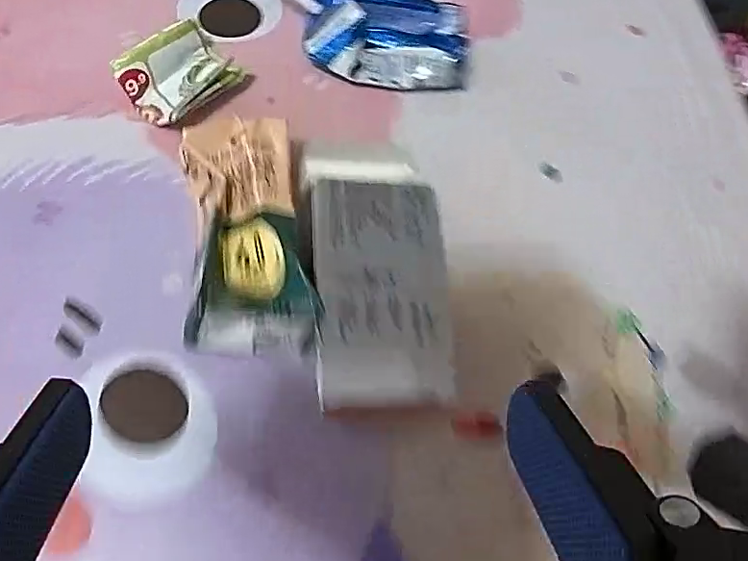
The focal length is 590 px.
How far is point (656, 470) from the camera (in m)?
0.247
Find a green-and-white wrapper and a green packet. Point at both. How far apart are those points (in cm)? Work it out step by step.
Green-and-white wrapper: at (175, 75), depth ≈ 31.7 cm
Green packet: at (252, 272), depth ≈ 24.4 cm
Gap in the image plane ≈ 11.4 cm
Depth gap = 31.7 - 24.4 = 7.3 cm
Total distance = √(gap in the image plane² + depth gap²) = √(11.4² + 7.3²) = 13.5 cm
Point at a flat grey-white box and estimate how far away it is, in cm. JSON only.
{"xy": [382, 282], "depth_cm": 26.1}
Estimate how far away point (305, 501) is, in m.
0.234
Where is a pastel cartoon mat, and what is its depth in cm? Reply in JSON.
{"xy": [584, 118], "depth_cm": 35.2}
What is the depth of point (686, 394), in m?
0.268
